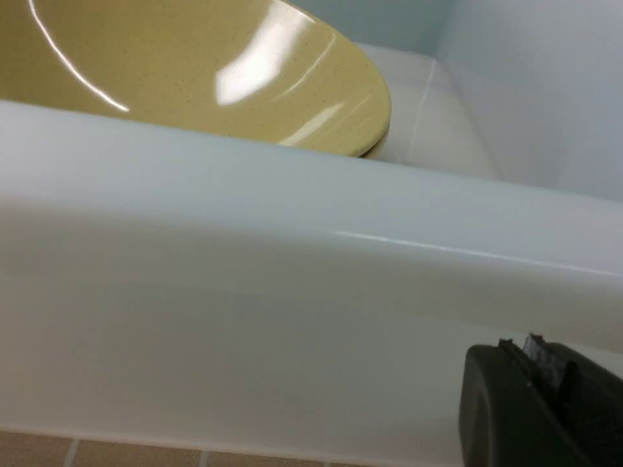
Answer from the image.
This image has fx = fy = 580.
Prompt: Guess how far point column 243, row 50 is from the lens. Tell me briefly.
Response: Somewhere near 0.344 m.

Prompt: In terms of depth, which comes first from the camera: point column 550, row 353 or point column 341, row 106? Tell me briefly.
Response: Point column 550, row 353 is closest.

Prompt: If I drew a straight line from point column 341, row 106 to point column 139, row 105, how long would it be? Tell me briefly.
Response: ~0.116 m

Prompt: Has point column 52, row 54 got more than 0.21 m of space between it and the camera?
Response: Yes.

Prompt: distance camera point column 321, row 122
Tell me briefly.
Response: Depth: 0.301 m.

Prompt: Check: point column 250, row 89 nearer than 0.14 m to camera?
Response: No.

